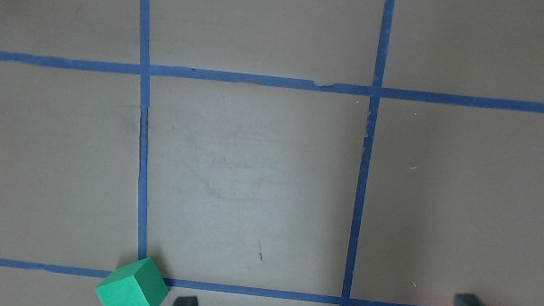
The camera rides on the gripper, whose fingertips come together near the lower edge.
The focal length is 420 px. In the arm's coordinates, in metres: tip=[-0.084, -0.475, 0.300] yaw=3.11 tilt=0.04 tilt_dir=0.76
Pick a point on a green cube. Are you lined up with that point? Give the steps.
Green cube: pixel (132, 292)
Where the gripper would land: (319, 171)
Offset right in the image ≈ -0.196 m
Offset up in the image ≈ -0.116 m
Image right, in the arm's axes = (cos(yaw), sin(yaw)) = (cos(3.11), sin(3.11)) = (-1.000, 0.032)
Image up, in the arm's axes = (-sin(yaw), cos(yaw)) = (-0.032, -1.000)
Move = offset right × image right + offset up × image up = -0.196 × (-1.000, 0.032) + (-0.116) × (-0.032, -1.000) = (0.200, 0.110) m
Target = tip + move = (-0.084, -0.475) + (0.200, 0.110) = (0.116, -0.365) m
Length of the move = √(0.200² + 0.110²) = 0.228 m
Lined up (within 0.02 m)? 0.228 ≥ 0.02, so no
